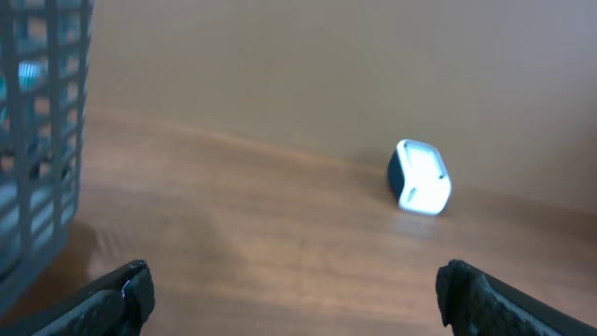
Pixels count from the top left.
**Question:** left or right to line up w/ the basket at (44, 26)?
**Answer:** Left

**Question:** Given the gripper's current pointing direction, how far ahead of the fingertips is the basket at (44, 26)?
**Answer:** 12.2 centimetres

